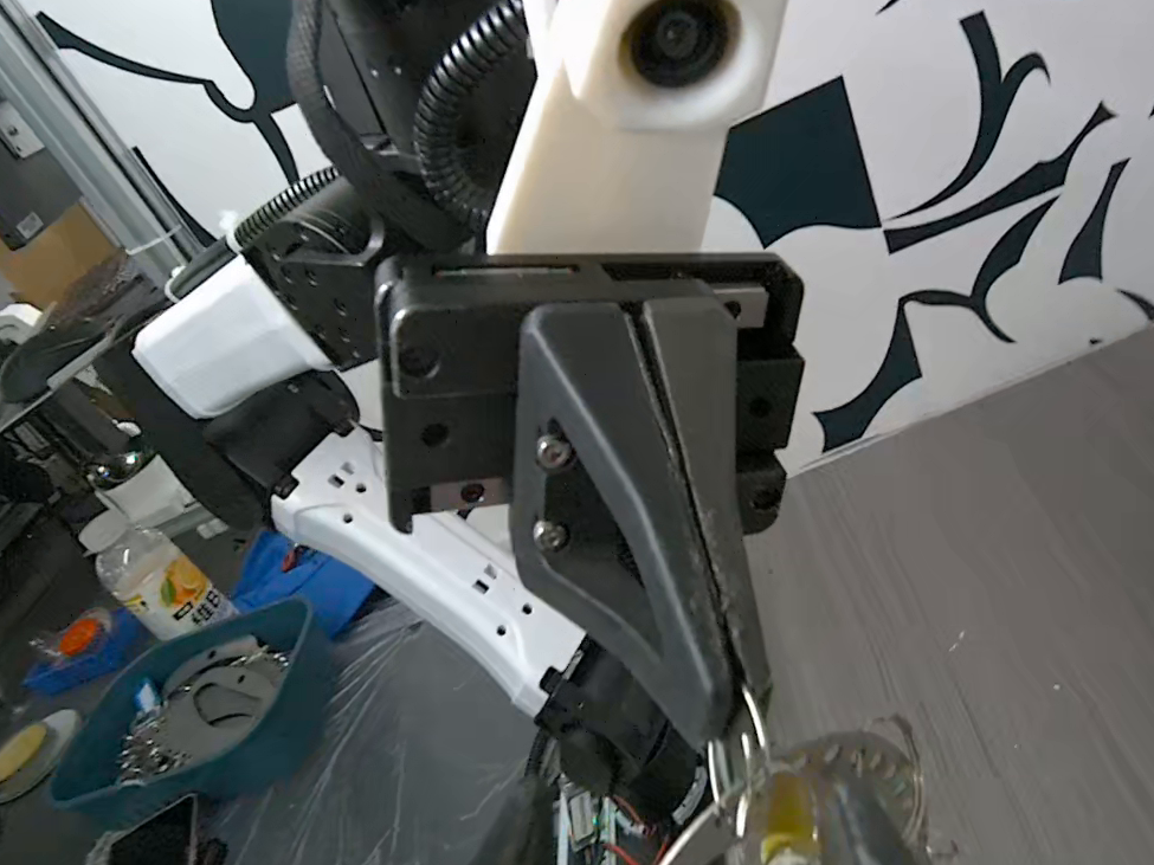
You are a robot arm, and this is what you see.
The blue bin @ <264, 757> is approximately 25.7cm in width.
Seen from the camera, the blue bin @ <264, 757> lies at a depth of 68.1cm.
